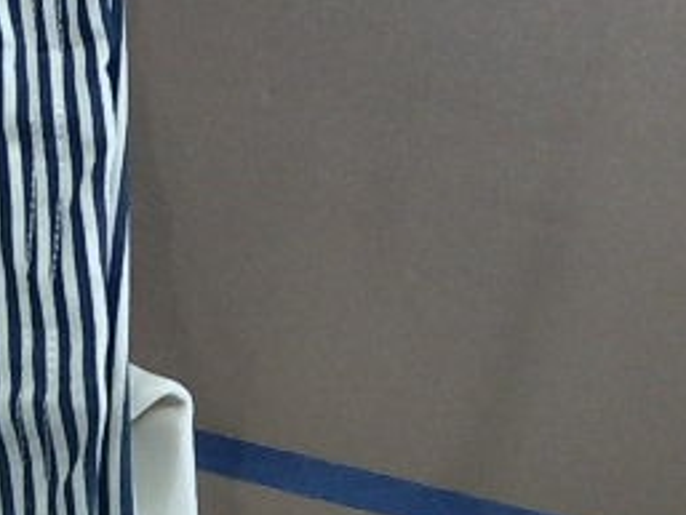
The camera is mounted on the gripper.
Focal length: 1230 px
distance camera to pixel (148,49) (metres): 0.31
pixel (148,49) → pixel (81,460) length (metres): 0.10
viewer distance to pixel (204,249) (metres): 0.30
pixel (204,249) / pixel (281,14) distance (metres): 0.06
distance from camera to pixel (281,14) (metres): 0.31
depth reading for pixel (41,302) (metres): 0.28
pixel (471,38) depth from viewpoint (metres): 0.31
